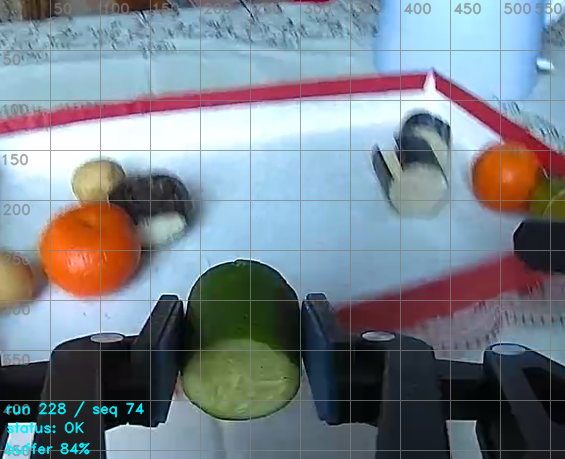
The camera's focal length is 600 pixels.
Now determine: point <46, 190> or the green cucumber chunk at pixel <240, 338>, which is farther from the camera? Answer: Point <46, 190>.
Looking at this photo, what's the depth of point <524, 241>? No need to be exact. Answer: Approximately 20 centimetres.
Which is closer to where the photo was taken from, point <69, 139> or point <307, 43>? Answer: Looks like point <69, 139>.
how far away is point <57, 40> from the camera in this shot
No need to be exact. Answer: It's about 54 centimetres away.
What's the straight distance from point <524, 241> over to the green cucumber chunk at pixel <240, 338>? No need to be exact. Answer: Roughly 12 centimetres in a straight line.
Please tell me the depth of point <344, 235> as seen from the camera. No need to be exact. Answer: Its depth is about 30 centimetres.
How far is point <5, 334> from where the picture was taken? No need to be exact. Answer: 23 centimetres, roughly.
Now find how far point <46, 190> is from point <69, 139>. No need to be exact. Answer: Close to 4 centimetres.
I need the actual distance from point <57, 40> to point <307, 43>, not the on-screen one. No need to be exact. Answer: Somewhere around 25 centimetres.
